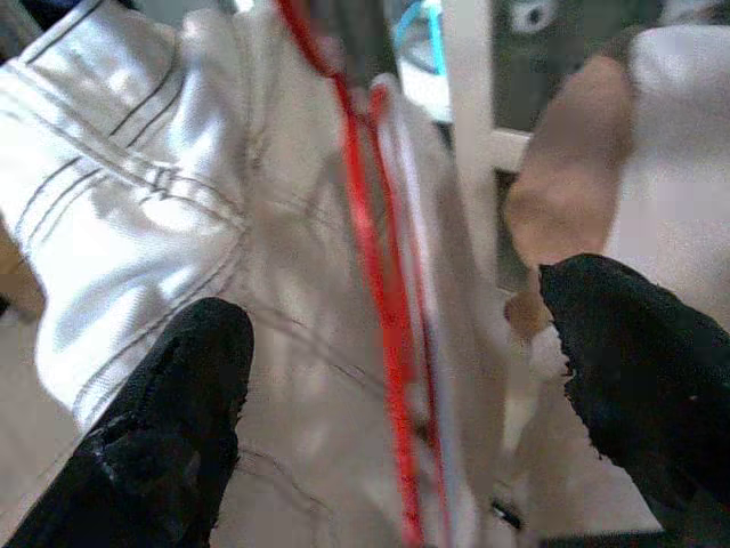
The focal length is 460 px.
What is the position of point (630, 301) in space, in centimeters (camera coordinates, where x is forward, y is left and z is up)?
(7.7, -4.4, -0.5)

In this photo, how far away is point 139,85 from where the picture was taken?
0.147m

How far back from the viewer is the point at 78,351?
0.397ft

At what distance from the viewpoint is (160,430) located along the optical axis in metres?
0.065

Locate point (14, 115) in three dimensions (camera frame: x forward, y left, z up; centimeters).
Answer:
(12.8, 10.0, 4.3)

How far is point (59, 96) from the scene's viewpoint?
0.131 meters

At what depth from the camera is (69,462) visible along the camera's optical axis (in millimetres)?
61

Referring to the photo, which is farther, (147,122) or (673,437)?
(147,122)

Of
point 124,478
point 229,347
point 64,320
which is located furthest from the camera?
point 64,320

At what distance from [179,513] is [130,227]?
95mm

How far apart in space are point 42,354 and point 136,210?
4.7 cm

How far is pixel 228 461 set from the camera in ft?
0.261

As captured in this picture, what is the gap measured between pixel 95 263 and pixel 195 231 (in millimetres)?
31

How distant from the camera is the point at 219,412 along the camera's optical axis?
81 mm

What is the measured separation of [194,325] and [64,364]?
64 millimetres

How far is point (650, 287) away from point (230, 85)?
0.163m

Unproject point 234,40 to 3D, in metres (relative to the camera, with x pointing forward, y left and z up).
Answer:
(0.189, 0.055, 0.095)

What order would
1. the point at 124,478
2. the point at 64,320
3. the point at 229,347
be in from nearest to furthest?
the point at 124,478 → the point at 229,347 → the point at 64,320

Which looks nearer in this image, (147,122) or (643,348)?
(643,348)

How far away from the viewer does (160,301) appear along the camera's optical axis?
0.133 metres

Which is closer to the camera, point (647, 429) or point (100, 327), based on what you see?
point (647, 429)

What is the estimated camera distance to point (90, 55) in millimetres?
137
